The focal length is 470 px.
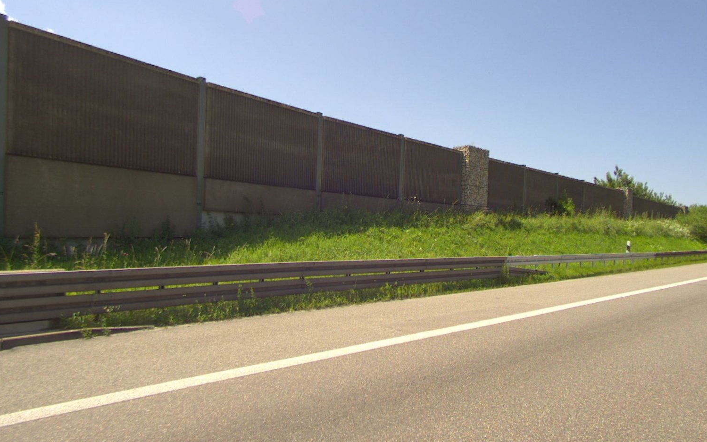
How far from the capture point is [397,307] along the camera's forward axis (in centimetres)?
955

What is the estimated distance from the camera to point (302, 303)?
939 cm

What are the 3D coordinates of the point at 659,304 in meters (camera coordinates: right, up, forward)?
(6.82, -1.78, 10.53)

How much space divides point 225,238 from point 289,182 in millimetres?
3960

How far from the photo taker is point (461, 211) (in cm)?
2211

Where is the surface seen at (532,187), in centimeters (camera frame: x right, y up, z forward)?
(1145, 206, 3026)

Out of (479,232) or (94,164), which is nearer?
(94,164)

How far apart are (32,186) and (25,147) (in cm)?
82

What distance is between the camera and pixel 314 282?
9982 mm

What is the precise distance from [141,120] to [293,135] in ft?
18.0

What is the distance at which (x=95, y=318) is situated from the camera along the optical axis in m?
7.39

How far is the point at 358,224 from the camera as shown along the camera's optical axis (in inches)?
676

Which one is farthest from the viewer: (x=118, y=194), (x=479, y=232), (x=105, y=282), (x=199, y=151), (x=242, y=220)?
(x=479, y=232)

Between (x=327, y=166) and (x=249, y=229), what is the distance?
4.59m

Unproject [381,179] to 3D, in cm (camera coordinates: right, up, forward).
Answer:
(118, 170, 2015)

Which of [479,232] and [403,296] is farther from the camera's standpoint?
[479,232]

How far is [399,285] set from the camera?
1149 cm

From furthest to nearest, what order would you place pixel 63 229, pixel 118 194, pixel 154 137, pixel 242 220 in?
1. pixel 242 220
2. pixel 154 137
3. pixel 118 194
4. pixel 63 229

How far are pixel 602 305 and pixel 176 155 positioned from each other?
11404mm

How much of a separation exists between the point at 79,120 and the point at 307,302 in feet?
23.0

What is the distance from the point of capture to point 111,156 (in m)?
11.7

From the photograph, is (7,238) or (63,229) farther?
(63,229)

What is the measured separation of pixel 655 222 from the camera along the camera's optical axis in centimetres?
4238
